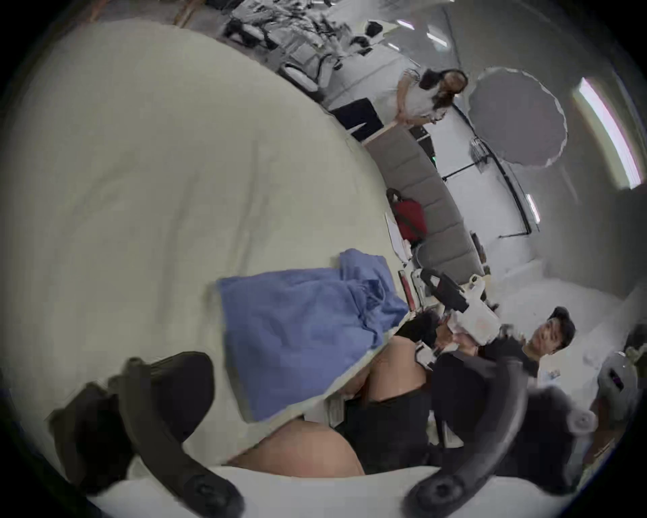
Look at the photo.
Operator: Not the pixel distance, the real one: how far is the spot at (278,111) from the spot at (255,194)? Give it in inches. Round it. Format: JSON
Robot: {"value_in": 15}
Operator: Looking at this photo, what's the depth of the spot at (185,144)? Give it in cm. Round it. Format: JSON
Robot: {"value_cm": 18}
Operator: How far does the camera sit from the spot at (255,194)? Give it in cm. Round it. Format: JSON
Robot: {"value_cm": 26}
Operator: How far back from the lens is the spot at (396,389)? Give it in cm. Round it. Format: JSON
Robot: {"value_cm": 36}
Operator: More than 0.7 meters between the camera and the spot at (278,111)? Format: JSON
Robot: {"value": false}
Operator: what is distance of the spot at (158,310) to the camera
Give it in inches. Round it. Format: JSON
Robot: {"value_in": 5}
